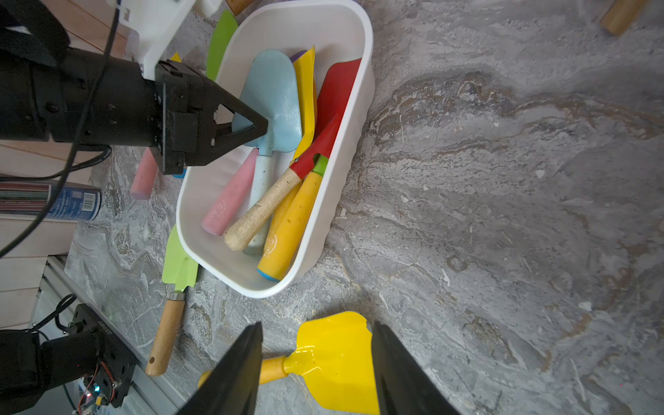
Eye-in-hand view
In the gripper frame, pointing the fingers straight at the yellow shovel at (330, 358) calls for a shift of 1.0 centimetres right and 12.8 centimetres down.
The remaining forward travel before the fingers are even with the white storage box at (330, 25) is 21.1 centimetres.
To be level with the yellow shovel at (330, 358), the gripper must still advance 7.1 centimetres.
